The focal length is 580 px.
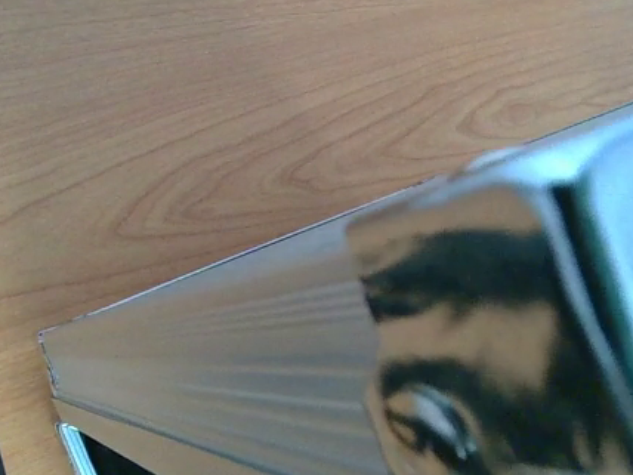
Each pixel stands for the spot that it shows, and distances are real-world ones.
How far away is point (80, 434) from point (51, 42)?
175mm

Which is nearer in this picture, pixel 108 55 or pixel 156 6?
pixel 108 55

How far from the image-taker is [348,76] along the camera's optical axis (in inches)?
13.83

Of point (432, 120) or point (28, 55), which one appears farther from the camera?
point (432, 120)

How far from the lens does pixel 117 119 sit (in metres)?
0.266

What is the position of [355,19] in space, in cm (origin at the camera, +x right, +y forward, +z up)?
(2.4, 36.6, 13.4)

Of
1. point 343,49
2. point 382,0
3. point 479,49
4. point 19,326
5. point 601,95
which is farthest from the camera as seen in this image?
point 601,95

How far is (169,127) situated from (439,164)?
176mm

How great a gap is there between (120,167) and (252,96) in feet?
0.281

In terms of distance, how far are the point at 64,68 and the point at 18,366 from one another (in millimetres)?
135

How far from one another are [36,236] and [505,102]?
0.328 meters

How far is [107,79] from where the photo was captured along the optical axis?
268mm

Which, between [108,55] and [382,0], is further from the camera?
[382,0]

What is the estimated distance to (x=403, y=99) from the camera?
1.215 feet

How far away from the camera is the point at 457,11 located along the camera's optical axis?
1.387ft

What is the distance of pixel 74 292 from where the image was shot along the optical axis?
0.236 meters

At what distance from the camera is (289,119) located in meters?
0.319

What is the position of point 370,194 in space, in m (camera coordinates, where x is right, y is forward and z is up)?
(0.030, 0.337, 0.024)

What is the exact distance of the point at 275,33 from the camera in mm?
330

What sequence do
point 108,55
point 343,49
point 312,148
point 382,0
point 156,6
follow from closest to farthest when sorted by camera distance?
point 108,55 → point 156,6 → point 312,148 → point 343,49 → point 382,0

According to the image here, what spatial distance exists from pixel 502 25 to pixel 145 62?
0.285 meters

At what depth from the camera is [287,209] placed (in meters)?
0.304

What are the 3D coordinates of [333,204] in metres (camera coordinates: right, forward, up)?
(0.009, 0.321, 0.018)
